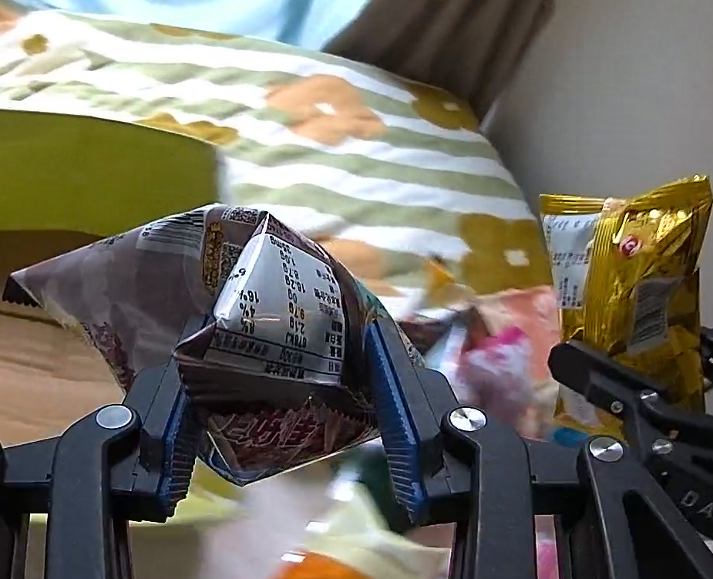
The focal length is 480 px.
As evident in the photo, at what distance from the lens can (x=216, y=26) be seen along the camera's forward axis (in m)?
1.232

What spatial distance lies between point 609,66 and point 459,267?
0.729 m

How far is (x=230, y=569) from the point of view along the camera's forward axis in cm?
31.1

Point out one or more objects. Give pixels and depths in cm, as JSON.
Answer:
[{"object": "brown snack bag", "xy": [246, 308], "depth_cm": 9.7}, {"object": "bed", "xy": [369, 154], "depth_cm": 106.6}, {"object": "open box", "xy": [8, 355], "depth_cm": 32.1}]

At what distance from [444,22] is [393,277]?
0.982m

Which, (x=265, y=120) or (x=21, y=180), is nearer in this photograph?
(x=21, y=180)

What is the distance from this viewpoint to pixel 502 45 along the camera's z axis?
1.389 metres

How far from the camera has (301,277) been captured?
0.364 ft

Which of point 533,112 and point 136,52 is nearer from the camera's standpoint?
point 136,52

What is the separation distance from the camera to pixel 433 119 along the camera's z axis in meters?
1.278

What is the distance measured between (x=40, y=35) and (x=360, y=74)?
2.943 ft

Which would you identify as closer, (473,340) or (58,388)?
(58,388)

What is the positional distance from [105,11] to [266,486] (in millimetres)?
1394

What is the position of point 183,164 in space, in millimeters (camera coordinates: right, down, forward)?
(-157, -112, 402)

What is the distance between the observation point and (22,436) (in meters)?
0.289

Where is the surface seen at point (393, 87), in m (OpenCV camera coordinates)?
(0.120, -0.590, 1.311)

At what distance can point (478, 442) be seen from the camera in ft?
0.255

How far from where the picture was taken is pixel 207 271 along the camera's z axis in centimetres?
10.9
